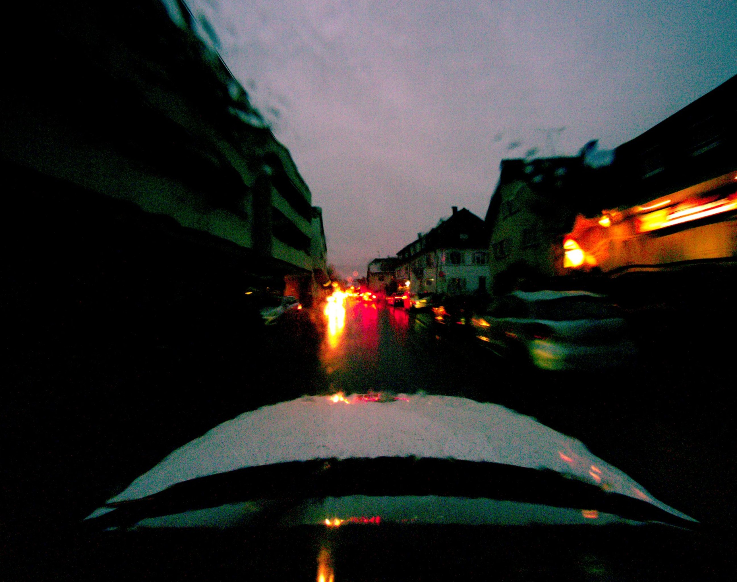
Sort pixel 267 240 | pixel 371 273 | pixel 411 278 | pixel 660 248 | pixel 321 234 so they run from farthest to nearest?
pixel 371 273 → pixel 411 278 → pixel 321 234 → pixel 267 240 → pixel 660 248

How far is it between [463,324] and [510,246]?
13.2 metres

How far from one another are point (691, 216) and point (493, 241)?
1483 cm

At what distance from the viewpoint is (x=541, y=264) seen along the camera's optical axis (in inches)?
621

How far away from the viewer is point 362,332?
1026 centimetres

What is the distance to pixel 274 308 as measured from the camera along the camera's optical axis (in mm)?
12582

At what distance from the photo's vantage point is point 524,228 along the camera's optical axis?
57.6ft

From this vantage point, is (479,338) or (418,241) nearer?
(479,338)

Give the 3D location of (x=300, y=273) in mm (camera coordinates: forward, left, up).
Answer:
(22633, 6042, 1251)

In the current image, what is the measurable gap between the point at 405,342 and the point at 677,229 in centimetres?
889

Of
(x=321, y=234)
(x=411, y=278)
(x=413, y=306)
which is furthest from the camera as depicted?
(x=411, y=278)

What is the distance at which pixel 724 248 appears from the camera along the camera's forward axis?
7.19 m

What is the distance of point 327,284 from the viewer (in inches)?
2532

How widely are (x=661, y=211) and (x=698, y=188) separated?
4.62ft

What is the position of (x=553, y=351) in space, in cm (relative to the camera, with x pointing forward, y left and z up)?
(393, -256, -87)

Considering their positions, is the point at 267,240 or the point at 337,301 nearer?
the point at 267,240

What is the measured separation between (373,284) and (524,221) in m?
53.4

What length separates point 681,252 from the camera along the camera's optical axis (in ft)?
27.1

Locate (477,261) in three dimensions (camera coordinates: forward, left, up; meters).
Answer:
(37.96, -14.28, 3.72)

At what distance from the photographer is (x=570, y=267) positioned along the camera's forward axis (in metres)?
14.5

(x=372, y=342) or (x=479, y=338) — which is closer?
(x=479, y=338)

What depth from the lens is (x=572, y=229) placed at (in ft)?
38.8

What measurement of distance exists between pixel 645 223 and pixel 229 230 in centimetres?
1528
